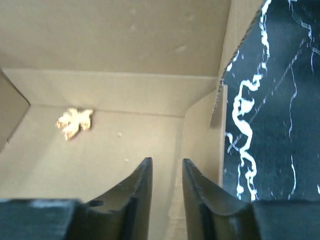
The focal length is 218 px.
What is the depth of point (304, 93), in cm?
25.4
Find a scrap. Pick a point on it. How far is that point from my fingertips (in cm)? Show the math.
Where the fingertips would meet: at (167, 164), depth: about 14.9 cm
Scrap: at (74, 122), depth: about 27.0 cm
Ahead = object depth - fingertip depth = 27.0 - 14.9 = 12.1 cm
Right of the fingertips: about -11.7 cm
Down from the fingertips: about -3.6 cm
Straight-line distance = sqrt(ahead^2 + right^2 + down^2) = sqrt(12.1^2 + (-11.7)^2 + (-3.6)^2) = 17.2 cm
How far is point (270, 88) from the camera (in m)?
0.261
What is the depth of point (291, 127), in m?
0.245
